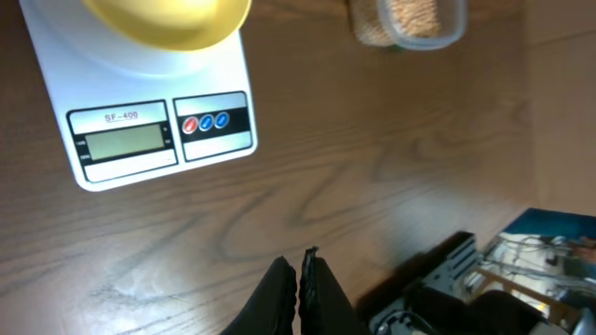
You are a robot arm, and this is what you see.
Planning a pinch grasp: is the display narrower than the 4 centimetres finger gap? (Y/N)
Y
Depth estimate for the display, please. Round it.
24 centimetres
